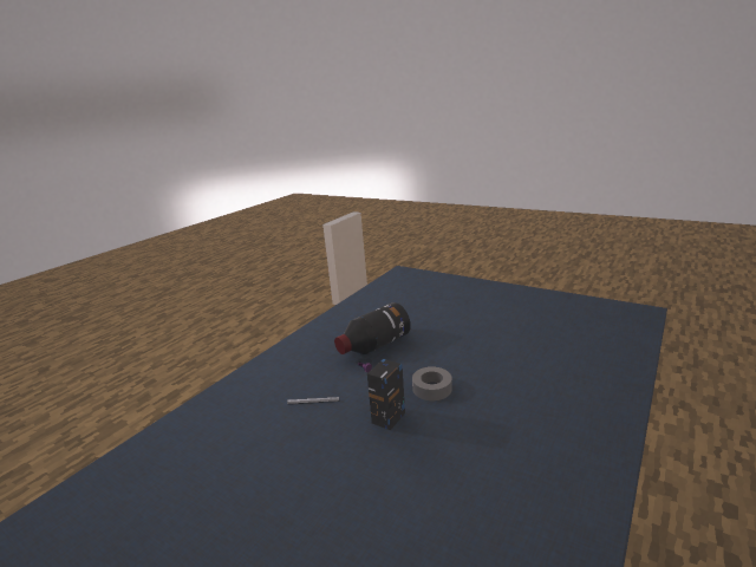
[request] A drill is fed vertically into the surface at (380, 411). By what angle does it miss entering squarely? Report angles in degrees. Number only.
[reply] 90
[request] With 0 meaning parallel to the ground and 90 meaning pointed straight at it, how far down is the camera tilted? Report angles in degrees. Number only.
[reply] 23
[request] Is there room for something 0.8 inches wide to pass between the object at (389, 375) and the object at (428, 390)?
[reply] Yep
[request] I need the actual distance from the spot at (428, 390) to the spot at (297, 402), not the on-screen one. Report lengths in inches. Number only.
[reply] 7.4
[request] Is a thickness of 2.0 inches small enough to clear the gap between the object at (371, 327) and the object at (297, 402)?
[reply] Yep
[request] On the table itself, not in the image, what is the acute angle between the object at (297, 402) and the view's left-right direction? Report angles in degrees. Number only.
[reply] 0
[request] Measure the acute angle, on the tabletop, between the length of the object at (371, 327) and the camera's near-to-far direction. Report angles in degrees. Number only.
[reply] 52
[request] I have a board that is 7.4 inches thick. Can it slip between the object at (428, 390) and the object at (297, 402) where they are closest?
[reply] Nope
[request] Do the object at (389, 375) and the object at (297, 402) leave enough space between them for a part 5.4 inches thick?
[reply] Nope
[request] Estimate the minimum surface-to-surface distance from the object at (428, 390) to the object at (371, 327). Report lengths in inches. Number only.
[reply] 3.8
